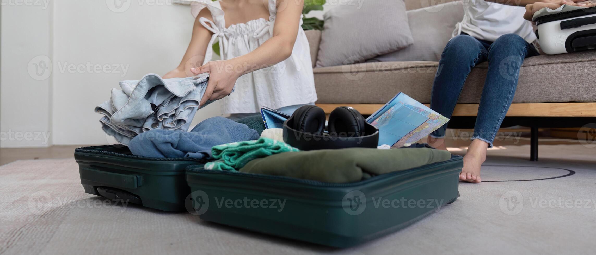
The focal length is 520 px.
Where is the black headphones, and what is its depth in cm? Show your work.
Position in the image: (337, 129)
Opposite edges: (283, 126), (378, 131)
Size in pixels = √((378 - 283)² + (131 - 126)²) = 95 px
True size ≈ 19.1 cm
Depth = focal length × true size / size in pixels = 520 × 19.1 / 95 = 104.5 cm
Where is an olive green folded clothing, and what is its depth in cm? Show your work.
Position in the image: (345, 162)
Opposite edges: (241, 169), (450, 157)
Size in pixels = √((450 - 241)² + (169 - 157)²) = 209 px
True size ≈ 36.0 cm
Depth = focal length × true size / size in pixels = 520 × 36.0 / 209 = 89.6 cm
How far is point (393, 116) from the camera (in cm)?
118.6
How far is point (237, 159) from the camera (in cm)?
100.5
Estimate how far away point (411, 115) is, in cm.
117.9
